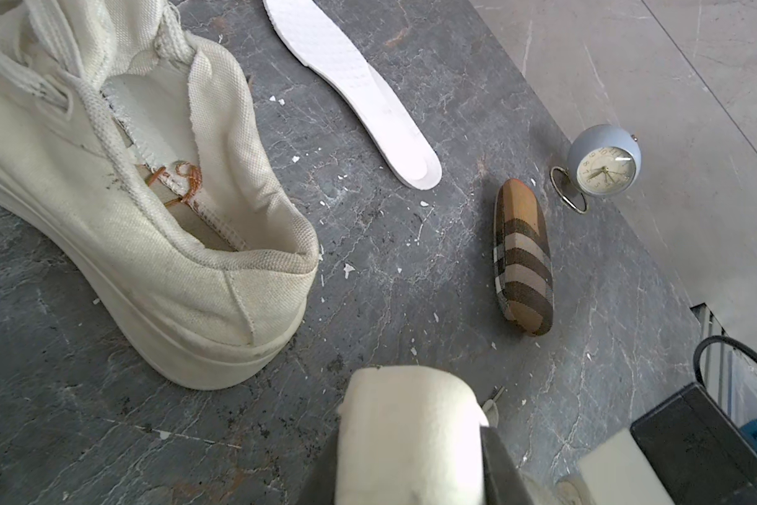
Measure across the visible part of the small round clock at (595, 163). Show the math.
Actual span ≈ 8.6 cm
Opposite edges: (579, 135), (613, 194)
Span in the image = √((613 − 579)² + (194 − 135)²) = 68 px
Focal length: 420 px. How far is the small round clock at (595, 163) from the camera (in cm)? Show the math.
Depth = focal length × actual span / span in the image = 420 × 8.6 / 68 = 53.1 cm
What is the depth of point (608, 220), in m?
0.616
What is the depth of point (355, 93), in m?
0.384
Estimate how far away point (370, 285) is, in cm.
30.5
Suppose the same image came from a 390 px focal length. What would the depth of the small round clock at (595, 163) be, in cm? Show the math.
Depth = focal length × actual span / span in the image = 390 × 8.6 / 68 = 49.3 cm
